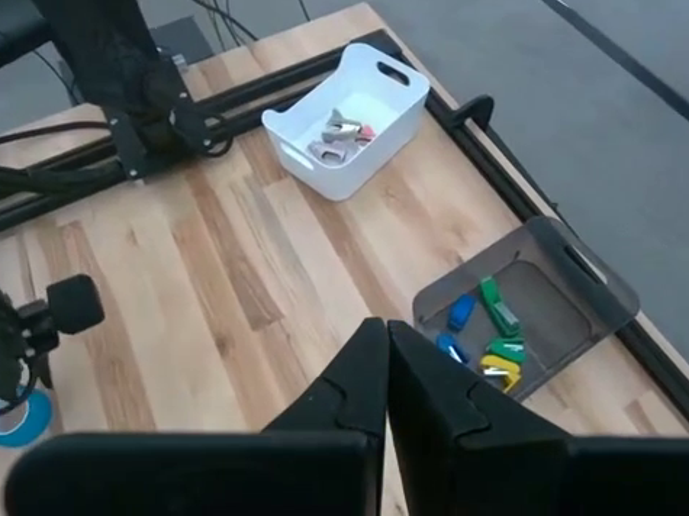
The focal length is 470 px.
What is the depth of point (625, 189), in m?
1.635
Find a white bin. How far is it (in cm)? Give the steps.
Position in the image: (374, 89)
Edge pixels: (319, 85), (390, 158)
Size in pixels = √((390 - 319)² + (158 - 85)²) = 102 px
Physical size ≈ 14.6 cm
Depth = focal length × physical size / size in pixels = 470 × 14.6 / 102 = 67.3 cm
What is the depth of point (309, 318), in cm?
54.8
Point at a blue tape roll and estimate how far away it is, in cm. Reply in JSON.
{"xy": [29, 429], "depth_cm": 48.3}
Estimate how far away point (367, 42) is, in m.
0.738
